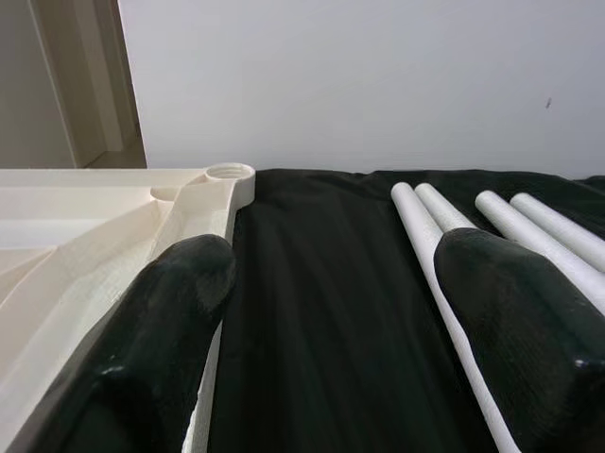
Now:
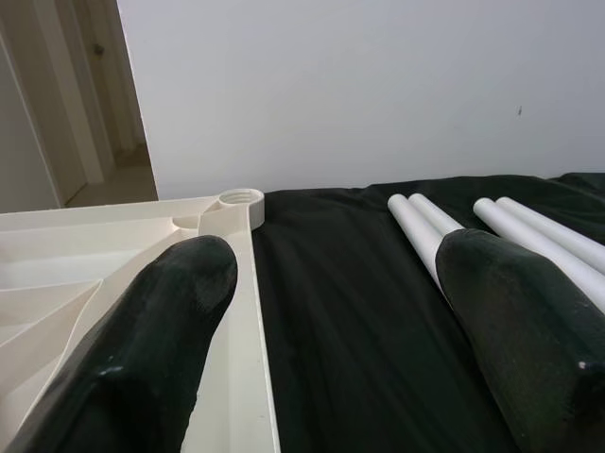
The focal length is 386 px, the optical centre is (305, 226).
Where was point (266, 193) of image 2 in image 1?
[259, 171]
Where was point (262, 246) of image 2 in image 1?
[244, 227]
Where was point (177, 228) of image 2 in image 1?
[152, 199]
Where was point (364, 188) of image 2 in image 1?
[368, 173]
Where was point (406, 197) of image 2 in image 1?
[412, 187]
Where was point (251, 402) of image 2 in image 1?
hidden
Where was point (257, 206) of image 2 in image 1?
[246, 183]
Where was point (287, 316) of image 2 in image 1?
[253, 307]
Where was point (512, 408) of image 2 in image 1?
on the gripper
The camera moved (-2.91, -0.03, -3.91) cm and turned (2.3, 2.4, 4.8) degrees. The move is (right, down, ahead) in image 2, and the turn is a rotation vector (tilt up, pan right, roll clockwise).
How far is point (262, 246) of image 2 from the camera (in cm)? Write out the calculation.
In image 1: (244, 227)
Lens distortion: small
Without the rotation = (244, 227) rotated by (-2.3, -2.4, -4.8) degrees = (228, 248)
Shift in x = 228 - 262 = -34 px
Pixels from centre = 228 - 305 = -77 px
Depth = (focal length × move right - pixels from centre × move ahead) / shift = (386 × (-2.91) - (-77) × (-3.91)) / (-34) = (-1123.26 - 301.07) / (-34) = -1424.33 / (-34) = 41.9 cm
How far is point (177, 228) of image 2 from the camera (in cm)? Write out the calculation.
In image 1: (152, 199)
Lens distortion: small
Without the rotation = (152, 199) rotated by (-2.3, -2.4, -4.8) degrees = (132, 228)
Shift in x = 132 - 177 = -45 px
Pixels from centre = 132 - 305 = -173 px
Depth = (focal length × move right - pixels from centre × move ahead) / shift = (386 × (-2.91) - (-173) × (-3.91)) / (-45) = (-1123.26 - 676.43) / (-45) = -1799.69 / (-45) = 40.0 cm
